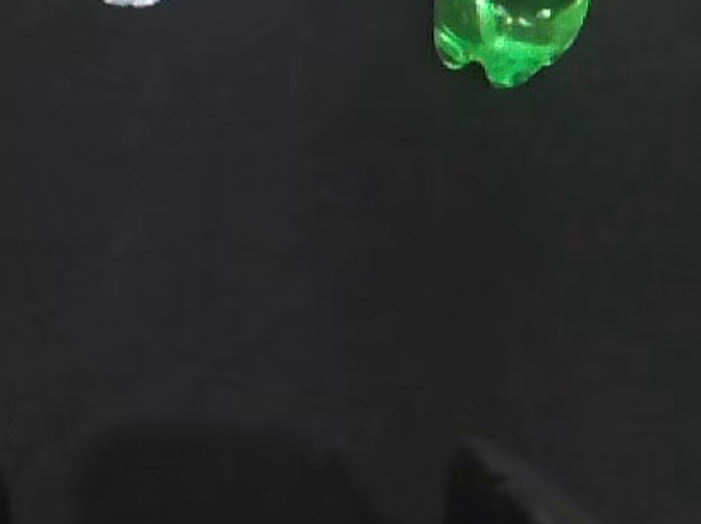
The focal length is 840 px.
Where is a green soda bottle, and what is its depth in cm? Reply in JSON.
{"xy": [511, 12], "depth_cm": 31.6}
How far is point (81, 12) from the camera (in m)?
0.371
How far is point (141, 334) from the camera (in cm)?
29.9
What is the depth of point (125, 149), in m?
0.337
